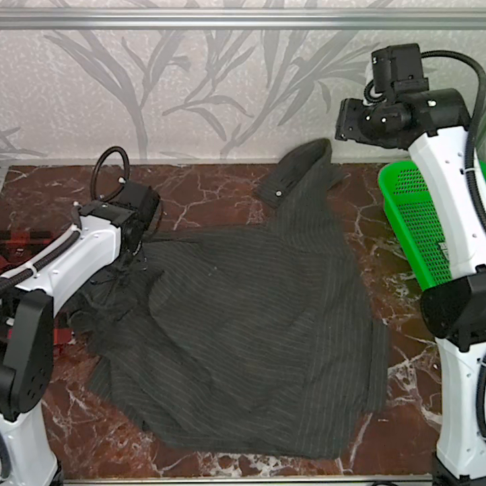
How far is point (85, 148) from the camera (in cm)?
125.6
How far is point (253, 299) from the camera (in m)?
0.99
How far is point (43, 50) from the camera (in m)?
1.05
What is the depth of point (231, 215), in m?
1.15
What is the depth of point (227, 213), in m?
1.15
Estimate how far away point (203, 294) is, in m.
1.00
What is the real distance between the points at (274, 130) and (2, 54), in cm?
64.4
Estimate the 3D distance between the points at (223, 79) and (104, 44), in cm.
26.8
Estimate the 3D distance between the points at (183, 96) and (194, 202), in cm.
24.8
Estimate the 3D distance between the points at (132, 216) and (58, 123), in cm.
59.9
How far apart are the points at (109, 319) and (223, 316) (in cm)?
22.0
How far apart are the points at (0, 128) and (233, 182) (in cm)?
58.4
